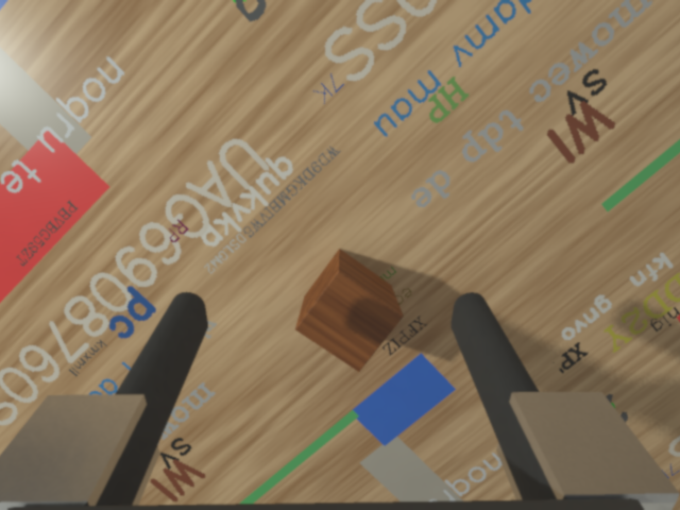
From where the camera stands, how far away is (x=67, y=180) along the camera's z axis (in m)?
0.217

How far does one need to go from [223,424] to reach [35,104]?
19.7 cm

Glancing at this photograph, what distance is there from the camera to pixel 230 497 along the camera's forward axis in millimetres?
259

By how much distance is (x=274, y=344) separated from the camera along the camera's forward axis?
0.777 feet

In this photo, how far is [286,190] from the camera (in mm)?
218

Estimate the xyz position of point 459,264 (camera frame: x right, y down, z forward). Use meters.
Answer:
(0.065, 0.005, 0.226)

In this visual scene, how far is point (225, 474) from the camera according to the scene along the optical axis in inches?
10.06

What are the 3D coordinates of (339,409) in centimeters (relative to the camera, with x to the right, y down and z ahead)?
(0.0, 9.1, 24.6)

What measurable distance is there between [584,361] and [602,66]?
0.516ft

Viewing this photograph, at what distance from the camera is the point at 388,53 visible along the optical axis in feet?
0.667

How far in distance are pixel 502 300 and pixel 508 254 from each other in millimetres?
26

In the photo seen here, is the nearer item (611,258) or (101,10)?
(101,10)

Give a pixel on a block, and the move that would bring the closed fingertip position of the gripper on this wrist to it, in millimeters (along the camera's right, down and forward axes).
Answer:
(349, 310), offset (7, 5, 49)

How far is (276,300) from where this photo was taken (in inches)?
9.10

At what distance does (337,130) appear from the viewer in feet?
0.693

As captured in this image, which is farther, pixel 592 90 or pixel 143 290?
pixel 143 290

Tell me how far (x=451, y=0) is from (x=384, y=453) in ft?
0.810
